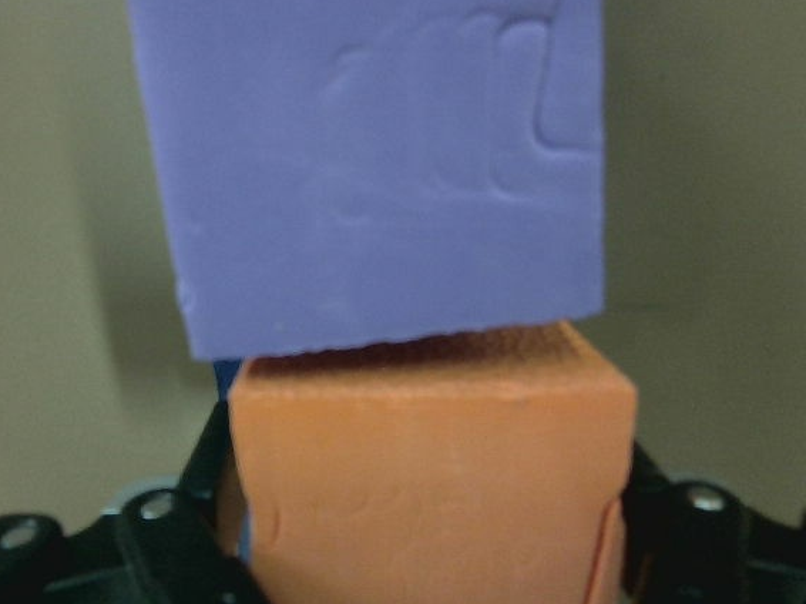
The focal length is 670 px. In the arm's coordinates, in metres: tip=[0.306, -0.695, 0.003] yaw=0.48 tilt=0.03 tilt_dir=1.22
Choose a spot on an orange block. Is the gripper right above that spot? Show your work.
Orange block: pixel (436, 480)
Going straight down, the gripper lands at: (409, 424)
Gap right in the image ≈ 0.000 m
Gap up in the image ≈ 0.018 m, after correcting for the viewing angle (in raw pixels, the point is below the landing spot)
Image right, in the arm's axes = (cos(yaw), sin(yaw)) = (cos(0.48), sin(0.48)) = (0.887, 0.462)
Image up, in the arm's axes = (-sin(yaw), cos(yaw)) = (-0.462, 0.887)
Move = gap right · image right + gap up · image up = 0.000 · (0.887, 0.462) + 0.018 · (-0.462, 0.887) = (-0.008, 0.016) m
New position = tip + move = (0.306, -0.695) + (-0.008, 0.016) = (0.298, -0.679) m
Length of the move = √((-0.008)² + 0.016²) = 0.018 m
Lined up (within 0.02 m)? 0.018 < 0.02, so yes
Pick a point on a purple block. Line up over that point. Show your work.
Purple block: pixel (379, 137)
Going straight down, the gripper lands at: (409, 424)
Gap right in the image ≈ -0.008 m
Gap up in the image ≈ 0.067 m
Image right, in the arm's axes = (cos(yaw), sin(yaw)) = (cos(0.48), sin(0.48)) = (0.887, 0.462)
Image up, in the arm's axes = (-sin(yaw), cos(yaw)) = (-0.462, 0.887)
Move = gap right · image right + gap up · image up = -0.008 · (0.887, 0.462) + 0.067 · (-0.462, 0.887) = (-0.038, 0.056) m
New position = tip + move = (0.306, -0.695) + (-0.038, 0.056) = (0.268, -0.639) m
Length of the move = √((-0.038)² + 0.056²) = 0.068 m
Already lined up (within 0.02 m)? 0.068 ≥ 0.02, so no
